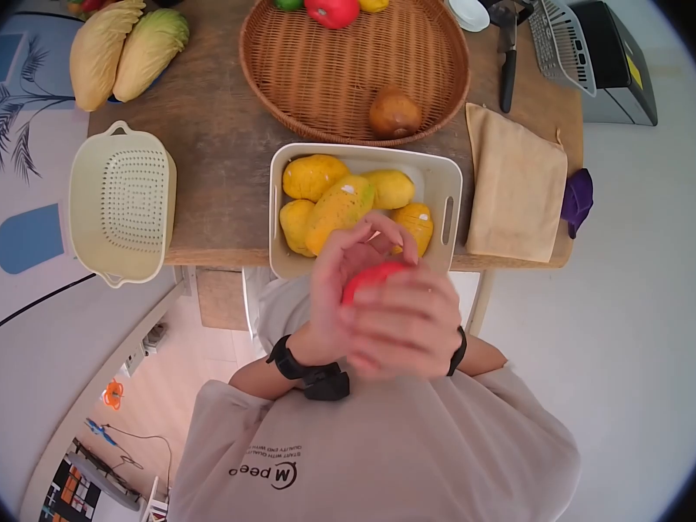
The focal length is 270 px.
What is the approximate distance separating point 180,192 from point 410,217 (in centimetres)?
35.2

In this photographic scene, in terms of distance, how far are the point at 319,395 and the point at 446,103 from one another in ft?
1.551

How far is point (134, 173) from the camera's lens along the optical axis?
32.9cm

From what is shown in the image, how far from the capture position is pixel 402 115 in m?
0.305

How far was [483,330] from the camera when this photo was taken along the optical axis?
4.621 ft

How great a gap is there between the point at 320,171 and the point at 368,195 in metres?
0.070

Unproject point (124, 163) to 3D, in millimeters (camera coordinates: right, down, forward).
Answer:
(-383, -172, 318)

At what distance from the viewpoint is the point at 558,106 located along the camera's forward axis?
1.207 ft

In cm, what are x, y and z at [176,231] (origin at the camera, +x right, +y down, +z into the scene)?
(-27.6, -5.0, 36.7)

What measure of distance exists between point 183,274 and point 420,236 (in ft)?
4.013

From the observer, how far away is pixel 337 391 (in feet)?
0.882

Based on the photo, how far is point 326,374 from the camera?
271 millimetres

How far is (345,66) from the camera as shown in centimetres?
33.0

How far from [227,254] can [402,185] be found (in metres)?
0.286

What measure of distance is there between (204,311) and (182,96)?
103.1 cm

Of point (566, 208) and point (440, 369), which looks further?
point (566, 208)

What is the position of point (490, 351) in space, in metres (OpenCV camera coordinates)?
(0.235, 0.147, 0.378)

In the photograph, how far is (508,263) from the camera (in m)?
0.498

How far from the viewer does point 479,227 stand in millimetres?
435
